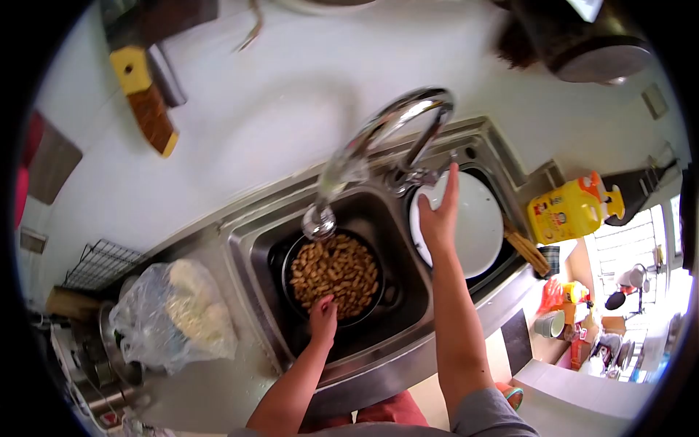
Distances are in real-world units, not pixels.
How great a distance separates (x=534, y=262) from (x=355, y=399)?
1.863 ft

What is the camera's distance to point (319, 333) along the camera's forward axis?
16.79 inches

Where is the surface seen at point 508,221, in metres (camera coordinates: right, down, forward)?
(0.425, 0.005, 0.525)

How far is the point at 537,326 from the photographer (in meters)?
1.134

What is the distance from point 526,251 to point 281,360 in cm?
66.6

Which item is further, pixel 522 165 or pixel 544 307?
pixel 544 307

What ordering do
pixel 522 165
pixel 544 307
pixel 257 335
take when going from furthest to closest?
pixel 544 307
pixel 522 165
pixel 257 335

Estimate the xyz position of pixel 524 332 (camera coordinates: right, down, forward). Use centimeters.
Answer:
(124.8, 83.7, 115.6)

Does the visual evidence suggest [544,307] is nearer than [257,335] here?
No

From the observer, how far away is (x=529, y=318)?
118.7cm

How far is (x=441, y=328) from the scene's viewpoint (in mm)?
324

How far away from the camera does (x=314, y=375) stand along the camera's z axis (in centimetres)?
35.3

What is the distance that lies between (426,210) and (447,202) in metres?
0.040

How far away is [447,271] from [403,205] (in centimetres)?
22.5

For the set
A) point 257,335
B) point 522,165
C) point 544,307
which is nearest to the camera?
point 257,335

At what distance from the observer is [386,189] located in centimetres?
52.4

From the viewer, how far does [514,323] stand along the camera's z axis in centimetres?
114.3

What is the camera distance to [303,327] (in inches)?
20.91

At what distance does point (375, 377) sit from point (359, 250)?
34.2cm

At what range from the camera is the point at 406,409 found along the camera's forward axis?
0.417m

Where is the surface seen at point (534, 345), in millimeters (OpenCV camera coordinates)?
(1386, 973, 1115)

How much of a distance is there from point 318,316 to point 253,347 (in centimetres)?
16.9
